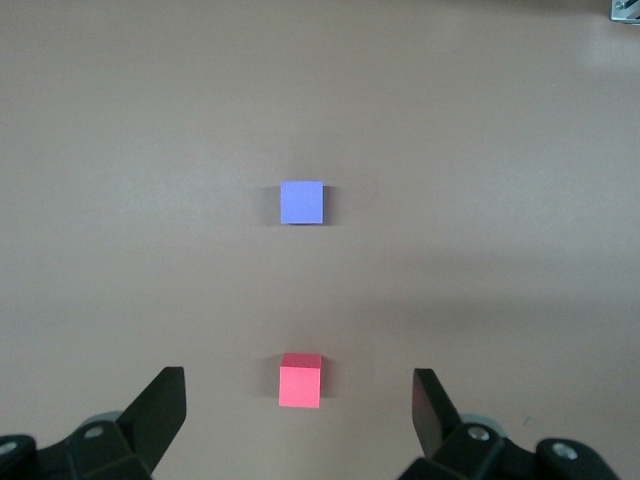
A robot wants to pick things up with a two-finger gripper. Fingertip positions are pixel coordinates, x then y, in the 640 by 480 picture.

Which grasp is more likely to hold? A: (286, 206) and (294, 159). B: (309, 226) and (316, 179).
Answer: B

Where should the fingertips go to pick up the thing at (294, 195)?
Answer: [[277, 203], [329, 203]]

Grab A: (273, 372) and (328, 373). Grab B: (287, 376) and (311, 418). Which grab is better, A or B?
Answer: A

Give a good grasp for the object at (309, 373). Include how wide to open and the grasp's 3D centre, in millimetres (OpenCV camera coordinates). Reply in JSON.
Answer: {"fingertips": [[275, 377], [325, 379]], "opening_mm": 80, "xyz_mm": [-36, 212, 611]}

